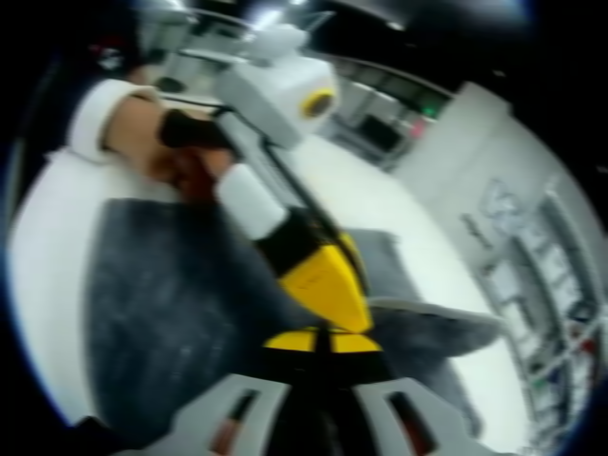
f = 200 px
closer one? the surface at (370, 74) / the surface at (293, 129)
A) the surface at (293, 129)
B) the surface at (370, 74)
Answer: A
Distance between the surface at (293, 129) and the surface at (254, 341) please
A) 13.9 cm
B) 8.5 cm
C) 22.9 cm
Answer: A
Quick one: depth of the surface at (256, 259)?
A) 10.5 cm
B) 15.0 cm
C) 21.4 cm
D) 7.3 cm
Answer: B
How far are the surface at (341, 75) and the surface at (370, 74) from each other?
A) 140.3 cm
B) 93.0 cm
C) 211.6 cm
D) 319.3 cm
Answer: B
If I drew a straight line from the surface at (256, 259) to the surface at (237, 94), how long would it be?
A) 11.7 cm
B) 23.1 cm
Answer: A
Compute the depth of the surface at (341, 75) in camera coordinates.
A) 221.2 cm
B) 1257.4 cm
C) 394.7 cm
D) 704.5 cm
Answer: C
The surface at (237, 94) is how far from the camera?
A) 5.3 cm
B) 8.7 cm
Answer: B
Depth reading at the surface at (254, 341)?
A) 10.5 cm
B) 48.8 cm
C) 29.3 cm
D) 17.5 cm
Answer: A
